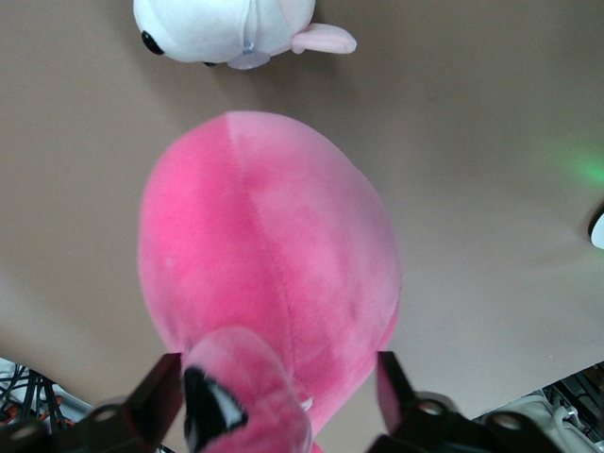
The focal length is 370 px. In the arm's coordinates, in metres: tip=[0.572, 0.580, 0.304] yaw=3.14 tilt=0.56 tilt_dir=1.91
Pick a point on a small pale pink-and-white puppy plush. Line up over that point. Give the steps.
Small pale pink-and-white puppy plush: at (240, 33)
Where the gripper would land: (280, 360)
Offset right in the image ≈ 0.005 m, ignoring height (the point only appears left of the landing spot because of the viewpoint)
Offset up in the image ≈ 0.111 m
Image right, in the arm's axes = (cos(yaw), sin(yaw)) = (cos(3.14), sin(3.14)) = (-1.000, 0.002)
Image up, in the arm's axes = (-sin(yaw), cos(yaw)) = (-0.002, -1.000)
Move = offset right · image right + offset up · image up = 0.005 · (-1.000, 0.002) + 0.111 · (-0.002, -1.000) = (-0.005, -0.111) m
New position = tip + move = (0.572, 0.580) + (-0.005, -0.111) = (0.567, 0.469) m
Distance to move = √((-0.005)² + (-0.111)²) = 0.111 m
Lined up to begin with (within 0.02 m)? 0.111 ≥ 0.02, so no
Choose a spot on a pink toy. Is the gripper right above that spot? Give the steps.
Pink toy: at (269, 264)
Where the gripper would land: (280, 360)
Offset right in the image ≈ 0.002 m
Offset up in the image ≈ 0.027 m
Image right, in the arm's axes = (cos(yaw), sin(yaw)) = (cos(3.14), sin(3.14)) = (-1.000, 0.002)
Image up, in the arm's axes = (-sin(yaw), cos(yaw)) = (-0.002, -1.000)
Move = offset right · image right + offset up · image up = 0.002 · (-1.000, 0.002) + 0.027 · (-0.002, -1.000) = (-0.002, -0.027) m
New position = tip + move = (0.572, 0.580) + (-0.002, -0.027) = (0.570, 0.553) m
Distance to move = √((-0.002)² + (-0.027)²) = 0.027 m
Lined up (within 0.02 m)? 0.027 ≥ 0.02, so no
